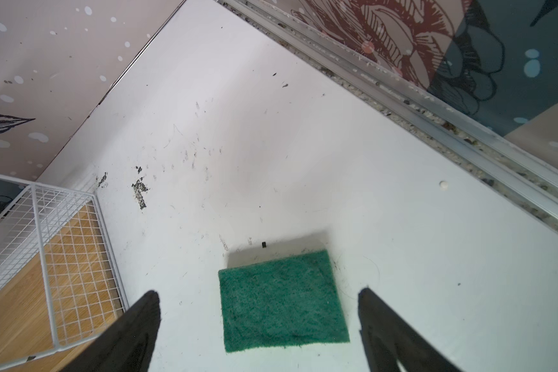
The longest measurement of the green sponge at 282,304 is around 11.2 cm.
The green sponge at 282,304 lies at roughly 19.8 cm from the camera.
